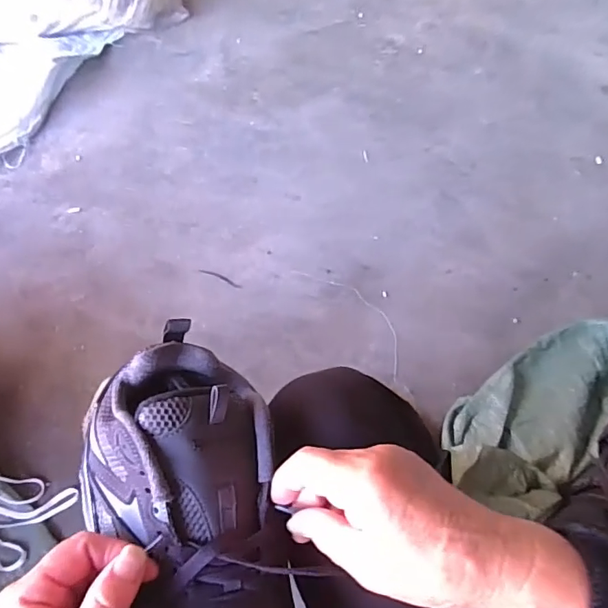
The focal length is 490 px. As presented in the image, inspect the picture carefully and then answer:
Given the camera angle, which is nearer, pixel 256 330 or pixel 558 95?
pixel 256 330

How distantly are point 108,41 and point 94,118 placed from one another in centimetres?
22.3

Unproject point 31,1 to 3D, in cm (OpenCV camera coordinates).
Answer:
(-55.6, -60.9, 97.9)

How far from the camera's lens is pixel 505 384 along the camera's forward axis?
78.4 centimetres

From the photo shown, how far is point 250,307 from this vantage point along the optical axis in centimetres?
84.7

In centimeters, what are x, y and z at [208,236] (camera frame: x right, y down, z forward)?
(-18.0, -12.1, 90.1)

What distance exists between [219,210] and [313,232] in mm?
181

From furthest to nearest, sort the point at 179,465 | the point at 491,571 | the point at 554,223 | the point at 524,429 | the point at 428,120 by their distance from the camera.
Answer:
the point at 428,120 → the point at 554,223 → the point at 524,429 → the point at 179,465 → the point at 491,571

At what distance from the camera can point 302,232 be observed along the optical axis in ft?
2.984

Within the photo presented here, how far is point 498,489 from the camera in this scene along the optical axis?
695 mm

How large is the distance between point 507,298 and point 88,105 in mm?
904

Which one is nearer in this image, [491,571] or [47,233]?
[491,571]

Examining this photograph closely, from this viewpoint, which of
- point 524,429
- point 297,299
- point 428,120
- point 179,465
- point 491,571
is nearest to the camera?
point 491,571

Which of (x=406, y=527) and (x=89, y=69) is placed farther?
(x=89, y=69)

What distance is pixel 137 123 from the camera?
0.997m

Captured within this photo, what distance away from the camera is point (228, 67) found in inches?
42.40

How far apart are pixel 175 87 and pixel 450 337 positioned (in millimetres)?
758

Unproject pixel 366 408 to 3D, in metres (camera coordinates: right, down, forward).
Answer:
(0.042, 0.075, 0.346)

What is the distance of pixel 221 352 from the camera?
799 mm

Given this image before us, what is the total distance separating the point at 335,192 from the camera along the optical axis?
95.0 centimetres

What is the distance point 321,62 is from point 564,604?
1.075m

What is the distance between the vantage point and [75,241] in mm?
886

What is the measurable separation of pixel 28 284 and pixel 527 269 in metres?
0.879
